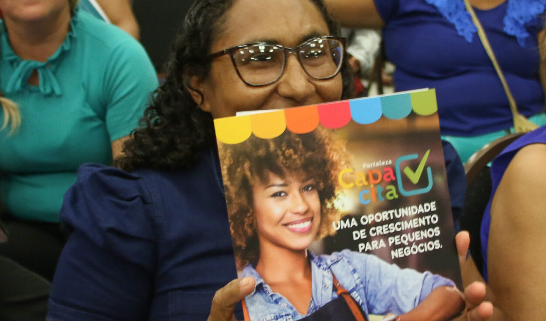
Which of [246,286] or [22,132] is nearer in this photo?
[246,286]

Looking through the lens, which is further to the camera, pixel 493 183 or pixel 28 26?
pixel 28 26

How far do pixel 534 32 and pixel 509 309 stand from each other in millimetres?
1628

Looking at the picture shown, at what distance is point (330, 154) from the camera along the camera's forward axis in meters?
0.99

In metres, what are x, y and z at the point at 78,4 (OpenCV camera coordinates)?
(-0.59, -0.48, 2.35)

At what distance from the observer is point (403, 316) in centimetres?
98

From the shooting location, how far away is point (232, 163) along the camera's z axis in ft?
3.16

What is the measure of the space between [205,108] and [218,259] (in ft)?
0.86

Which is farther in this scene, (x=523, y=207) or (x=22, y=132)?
(x=22, y=132)

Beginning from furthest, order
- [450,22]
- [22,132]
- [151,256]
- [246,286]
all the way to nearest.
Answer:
[450,22], [22,132], [151,256], [246,286]

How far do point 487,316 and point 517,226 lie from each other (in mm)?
359

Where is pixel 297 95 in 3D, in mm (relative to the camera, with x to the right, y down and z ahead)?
(38, -99, 1148)

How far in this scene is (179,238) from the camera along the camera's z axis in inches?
44.8

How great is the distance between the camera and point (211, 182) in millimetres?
1200

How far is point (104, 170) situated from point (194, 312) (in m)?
0.28

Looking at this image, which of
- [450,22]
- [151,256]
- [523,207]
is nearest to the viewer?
[151,256]

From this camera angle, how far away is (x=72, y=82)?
2163 millimetres

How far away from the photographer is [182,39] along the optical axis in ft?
4.21

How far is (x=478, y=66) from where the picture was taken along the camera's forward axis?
2.68 m

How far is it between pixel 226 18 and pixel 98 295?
467 millimetres

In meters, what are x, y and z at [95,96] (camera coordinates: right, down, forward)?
(-0.50, -0.18, 2.15)

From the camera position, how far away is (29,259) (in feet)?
7.09

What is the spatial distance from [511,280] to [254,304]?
0.59 metres
